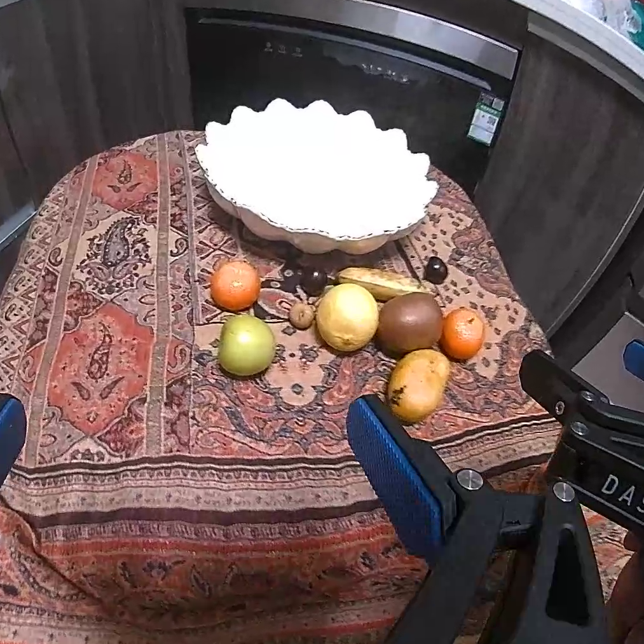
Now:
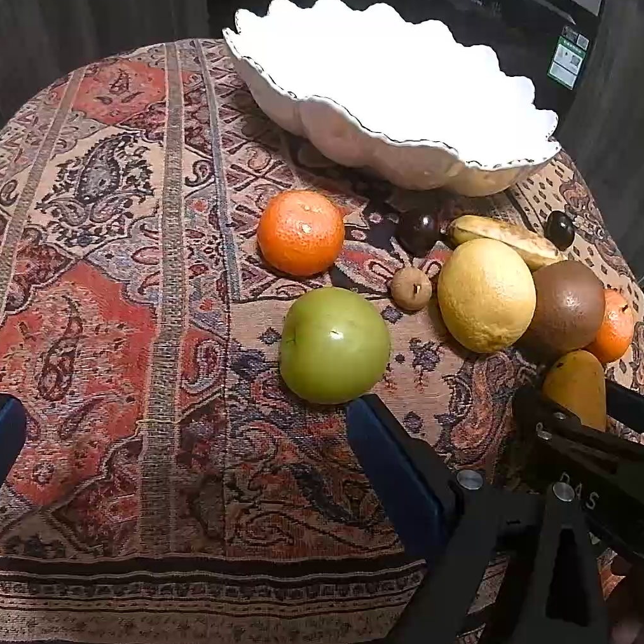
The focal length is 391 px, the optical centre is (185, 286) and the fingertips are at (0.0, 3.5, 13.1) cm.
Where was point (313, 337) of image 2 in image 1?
[231, 343]
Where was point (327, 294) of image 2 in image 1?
[240, 321]
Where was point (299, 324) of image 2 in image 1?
[224, 336]
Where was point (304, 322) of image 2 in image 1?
[226, 335]
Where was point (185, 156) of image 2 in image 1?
[170, 235]
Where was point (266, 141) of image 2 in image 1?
[223, 223]
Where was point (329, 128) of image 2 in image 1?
[254, 221]
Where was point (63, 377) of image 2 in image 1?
[102, 366]
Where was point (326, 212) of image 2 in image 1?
[247, 273]
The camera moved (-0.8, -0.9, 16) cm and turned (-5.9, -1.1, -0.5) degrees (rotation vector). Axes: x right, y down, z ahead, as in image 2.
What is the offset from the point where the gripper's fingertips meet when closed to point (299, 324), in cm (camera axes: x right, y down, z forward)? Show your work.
Same point in image 1: (224, 336)
Lens distortion: small
Without the rotation = (224, 336) rotated by (5.9, 1.1, 0.5) degrees = (231, 296)
Disparity in x = 231 - 299 = -68 px
Pixels from centre = 231 - 185 = 46 px
Depth = (focal length × move right - pixels from centre × move ahead) / disparity = (391 × (-0.8) - 46 × 16) / (-68) = (-312.8 - 736) / (-68) = -1048.8 / (-68) = 15.4 cm
Right of the camera = (x - centre x) × depth / focal length = (299 - 185) × 15.4 / 391 = 4.5 cm
Down from the camera = (y - centre y) × depth / focal length = (324 - 286) × 15.4 / 391 = 1.5 cm
From the fingertips = (right, down, depth) - fingertips = (4.5, 1.5, 15.4) - (0.0, 3.5, 13.1) = (4.5, -2.0, 2.3) cm
Would closing now pinch that exact spot? no
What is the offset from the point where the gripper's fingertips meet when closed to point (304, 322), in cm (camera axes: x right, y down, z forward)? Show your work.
Same point in image 1: (226, 335)
Lens distortion: small
Without the rotation = (226, 335) rotated by (5.9, 1.1, 0.5) degrees = (233, 295)
Disparity in x = 233 - 304 = -71 px
Pixels from centre = 233 - 185 = 48 px
Depth = (focal length × move right - pixels from centre × move ahead) / disparity = (391 × (-0.8) - 48 × 16) / (-71) = (-312.8 - 768) / (-71) = -1080.8 / (-71) = 15.2 cm
Right of the camera ≈ 4.8 cm
Down from the camera ≈ 1.5 cm
From the fingertips = (right, down, depth) - fingertips = (4.8, 1.5, 15.2) - (0.0, 3.5, 13.1) = (4.8, -2.0, 2.1) cm
Would closing now pinch that exact spot? no
